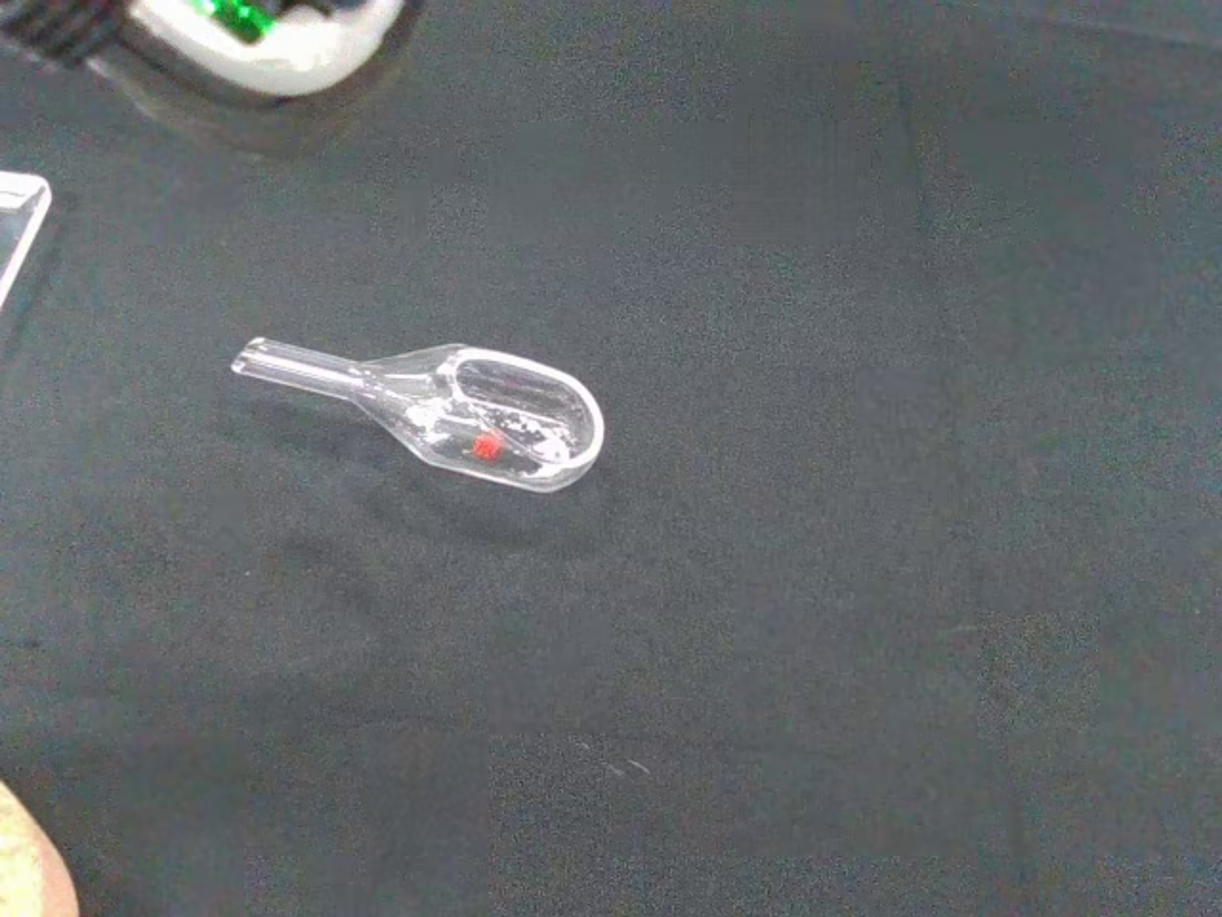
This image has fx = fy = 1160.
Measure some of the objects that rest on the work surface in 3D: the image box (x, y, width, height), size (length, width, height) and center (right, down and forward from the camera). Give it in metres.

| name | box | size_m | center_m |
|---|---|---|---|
| clear plastic scoop | [233, 338, 370, 155] | [0.108, 0.032, 0.016] | [-0.057, -0.017, 0.340] |

